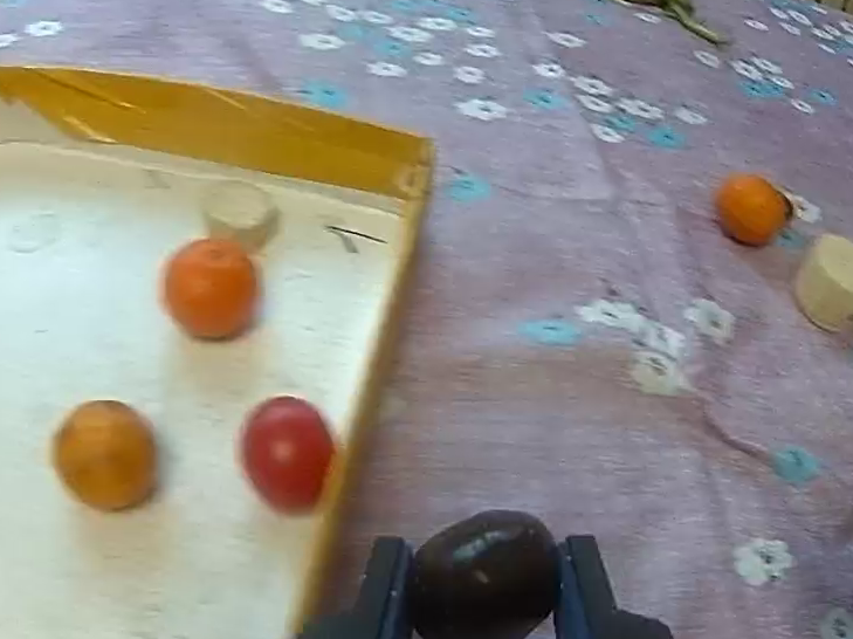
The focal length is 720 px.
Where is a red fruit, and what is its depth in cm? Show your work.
Location: (286, 434)
Edges: (267, 502), (303, 401)
Size in pixels = √((303 − 267)² + (502 − 401)²) = 107 px
Real size ≈ 3.1 cm
Depth = focal length × real size ÷ size in pixels = 720 × 3.1 ÷ 107 = 20.9 cm
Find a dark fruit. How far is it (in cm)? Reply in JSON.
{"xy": [480, 588], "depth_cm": 10.8}
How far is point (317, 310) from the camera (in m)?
0.261
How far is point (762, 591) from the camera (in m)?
0.219
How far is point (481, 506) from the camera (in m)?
0.224
